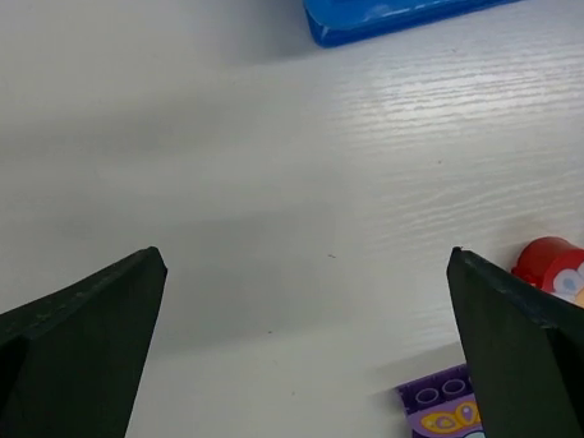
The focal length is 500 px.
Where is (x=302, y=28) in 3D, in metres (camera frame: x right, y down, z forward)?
(0.005, -0.101, 0.262)

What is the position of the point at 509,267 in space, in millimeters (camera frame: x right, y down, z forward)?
(127, 28, 285)

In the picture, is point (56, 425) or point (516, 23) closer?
point (56, 425)

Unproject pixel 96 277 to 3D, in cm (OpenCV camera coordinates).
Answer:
(-4.6, 1.4, 12.2)

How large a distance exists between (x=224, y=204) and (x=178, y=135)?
45 millimetres

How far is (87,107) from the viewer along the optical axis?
272mm

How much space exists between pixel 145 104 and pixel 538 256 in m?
0.23

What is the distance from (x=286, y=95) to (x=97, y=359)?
18.9 centimetres

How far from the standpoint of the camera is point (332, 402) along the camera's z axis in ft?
0.99

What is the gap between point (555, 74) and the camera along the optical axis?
0.26 m

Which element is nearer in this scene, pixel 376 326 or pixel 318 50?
pixel 318 50

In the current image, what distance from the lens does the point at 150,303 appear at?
0.472 ft

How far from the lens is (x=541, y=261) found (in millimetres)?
261

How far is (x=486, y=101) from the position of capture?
0.27 metres

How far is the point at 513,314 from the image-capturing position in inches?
3.80

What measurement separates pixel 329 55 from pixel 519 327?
204 mm

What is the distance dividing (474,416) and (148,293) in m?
0.21

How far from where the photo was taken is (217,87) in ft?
0.88

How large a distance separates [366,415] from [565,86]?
0.22 m

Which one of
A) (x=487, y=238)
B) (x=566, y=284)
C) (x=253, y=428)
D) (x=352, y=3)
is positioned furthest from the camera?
(x=253, y=428)

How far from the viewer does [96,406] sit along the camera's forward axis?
112 mm

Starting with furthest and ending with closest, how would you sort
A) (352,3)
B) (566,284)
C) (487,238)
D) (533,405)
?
(487,238), (566,284), (352,3), (533,405)

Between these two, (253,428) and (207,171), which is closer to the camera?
(207,171)
